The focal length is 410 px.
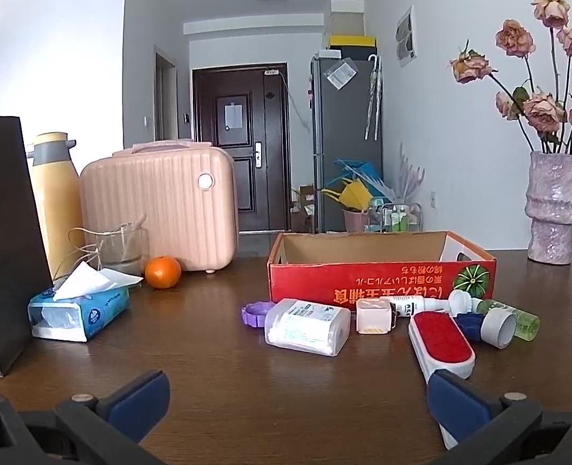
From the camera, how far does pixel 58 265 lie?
75.4 centimetres

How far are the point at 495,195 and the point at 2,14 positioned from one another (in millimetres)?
4018

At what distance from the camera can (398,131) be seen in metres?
2.821

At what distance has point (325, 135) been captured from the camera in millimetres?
3347

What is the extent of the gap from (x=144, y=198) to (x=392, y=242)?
484mm

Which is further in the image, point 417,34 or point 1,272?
point 417,34

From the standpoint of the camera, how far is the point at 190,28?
4478 millimetres

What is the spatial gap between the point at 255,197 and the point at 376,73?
2485mm

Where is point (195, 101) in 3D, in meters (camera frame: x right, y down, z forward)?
(-1.166, -1.710, 4.991)

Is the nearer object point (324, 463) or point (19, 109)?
point (324, 463)

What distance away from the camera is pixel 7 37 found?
8.593ft

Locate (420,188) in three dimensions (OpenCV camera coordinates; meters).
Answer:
(0.821, -0.279, 2.398)

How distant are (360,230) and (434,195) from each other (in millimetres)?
870

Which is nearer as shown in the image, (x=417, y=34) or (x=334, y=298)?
(x=334, y=298)

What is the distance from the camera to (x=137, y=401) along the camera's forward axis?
111 millimetres

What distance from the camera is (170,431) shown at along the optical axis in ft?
1.016

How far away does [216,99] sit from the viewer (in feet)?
16.384
